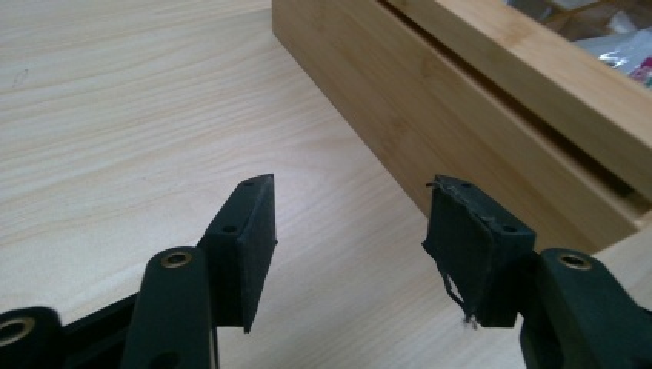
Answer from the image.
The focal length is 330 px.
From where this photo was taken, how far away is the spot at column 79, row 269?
14.1 cm
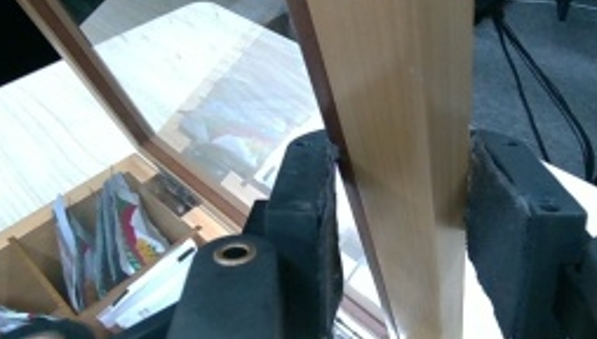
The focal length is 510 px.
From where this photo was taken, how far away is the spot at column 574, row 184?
37.3 cm
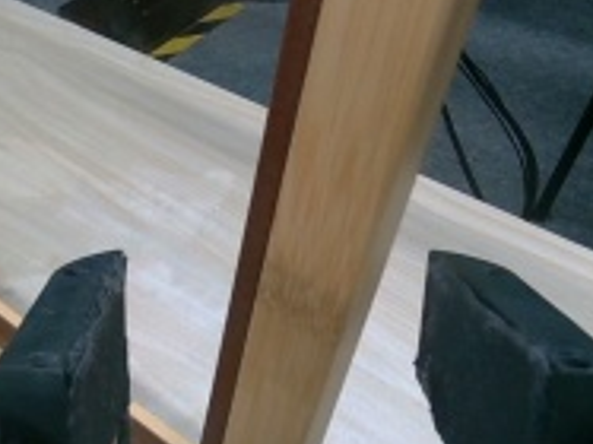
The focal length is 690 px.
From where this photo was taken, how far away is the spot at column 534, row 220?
121.9 cm
